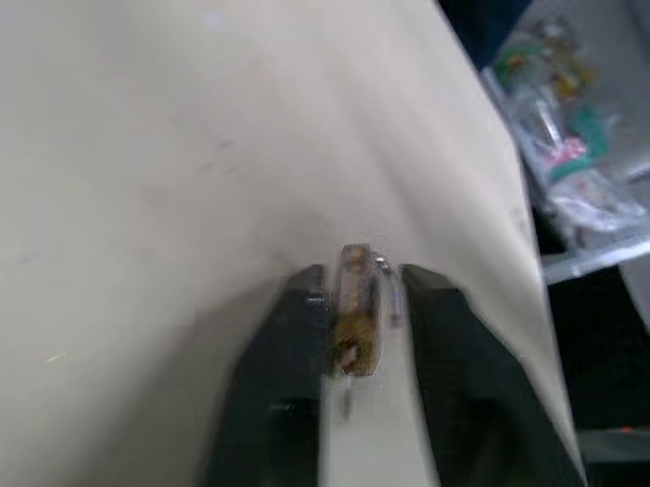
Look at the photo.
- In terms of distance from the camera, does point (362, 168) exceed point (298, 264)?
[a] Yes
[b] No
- [a] Yes
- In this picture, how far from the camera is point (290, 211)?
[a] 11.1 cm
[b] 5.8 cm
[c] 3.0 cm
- [a] 11.1 cm
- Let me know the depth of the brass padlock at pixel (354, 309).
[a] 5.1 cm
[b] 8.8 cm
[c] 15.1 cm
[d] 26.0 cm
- [b] 8.8 cm
